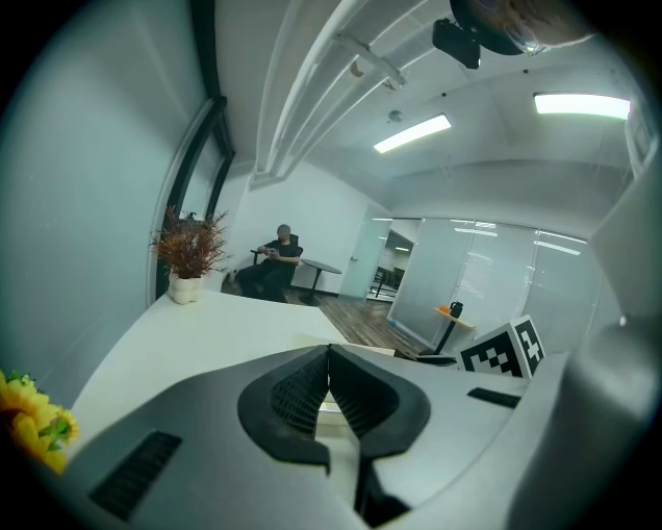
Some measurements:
What's the camera depth reading for point (x=385, y=281), in meters? Answer in JSON.

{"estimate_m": 4.14}

What is the true 3D distance from point (x=293, y=321) to point (x=379, y=168), in meters? Answer in JSON.

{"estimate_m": 4.03}

Find the distance between point (x=379, y=168) and the camera. Measure in meters. Answer in JSON.

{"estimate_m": 3.37}

i need the depth for point (x=365, y=120)
Measure in meters. Answer in JSON.

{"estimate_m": 1.98}

Tell me the distance between the camera and point (x=358, y=131). Measure in meters. Answer in JSON.

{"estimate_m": 2.31}

Given point (x=337, y=229) and point (x=293, y=321), return the one farther from the camera. Answer in JSON.

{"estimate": "point (x=337, y=229)"}

Give the depth of point (x=414, y=351) relative to the camera. Measure in meters. Answer in JSON.

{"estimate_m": 2.18}

